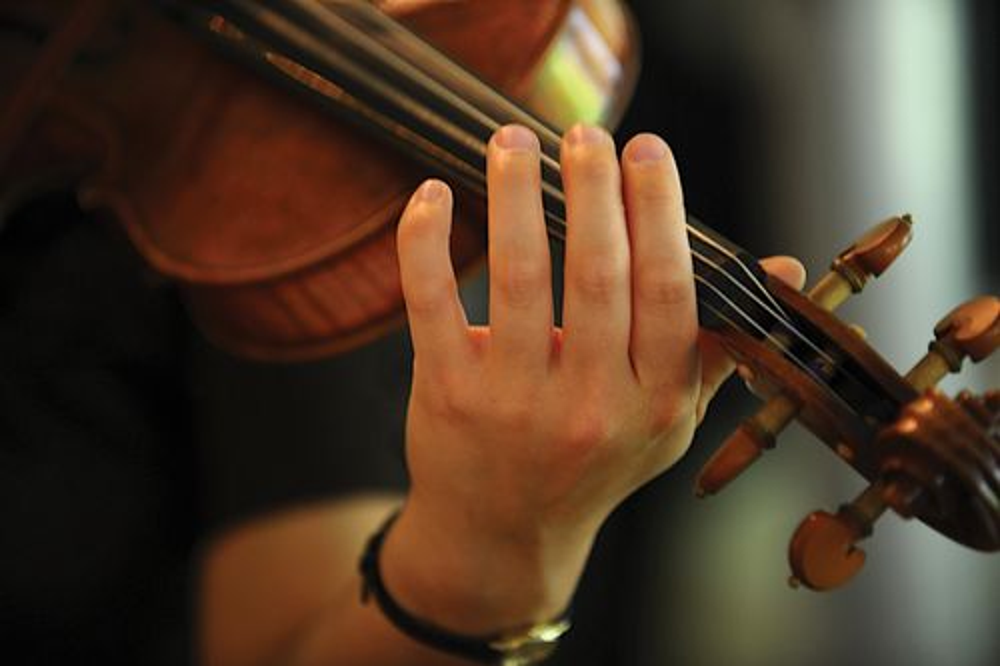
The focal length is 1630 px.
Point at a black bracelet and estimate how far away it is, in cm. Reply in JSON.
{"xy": [447, 639], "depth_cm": 51.1}
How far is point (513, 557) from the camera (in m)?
0.485
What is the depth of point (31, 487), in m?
0.621
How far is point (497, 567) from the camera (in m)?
0.489
